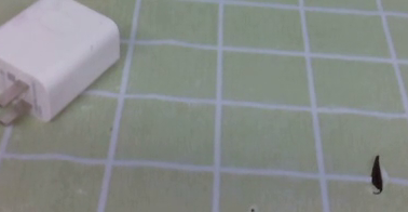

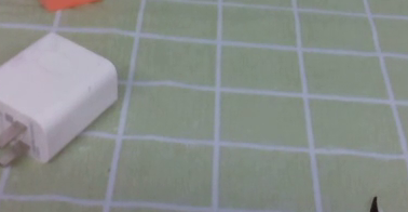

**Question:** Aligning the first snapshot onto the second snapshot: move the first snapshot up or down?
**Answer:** down

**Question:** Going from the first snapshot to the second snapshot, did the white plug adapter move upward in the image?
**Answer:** no

